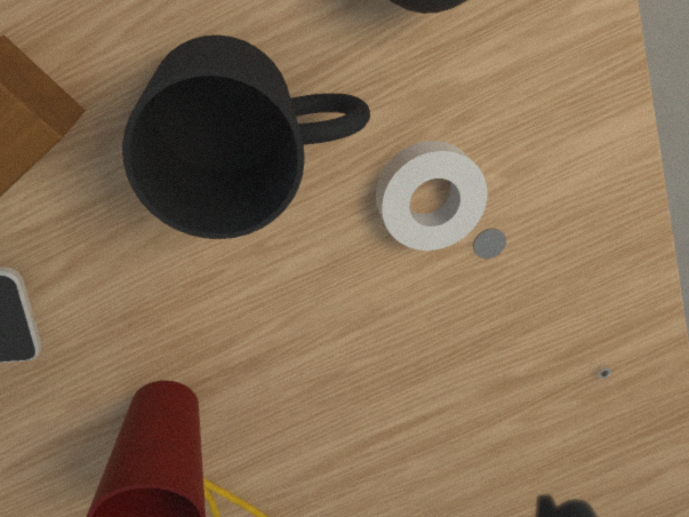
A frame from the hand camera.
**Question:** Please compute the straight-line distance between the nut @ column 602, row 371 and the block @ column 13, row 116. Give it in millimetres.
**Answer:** ~440 mm.

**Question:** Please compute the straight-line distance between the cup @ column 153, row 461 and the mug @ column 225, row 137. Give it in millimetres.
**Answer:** ~193 mm.

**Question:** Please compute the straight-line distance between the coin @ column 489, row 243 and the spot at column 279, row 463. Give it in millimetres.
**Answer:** ~245 mm.

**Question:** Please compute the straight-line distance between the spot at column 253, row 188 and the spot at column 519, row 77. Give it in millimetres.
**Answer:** ~169 mm.

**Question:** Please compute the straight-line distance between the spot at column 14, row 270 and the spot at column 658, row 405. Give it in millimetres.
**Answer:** ~512 mm.

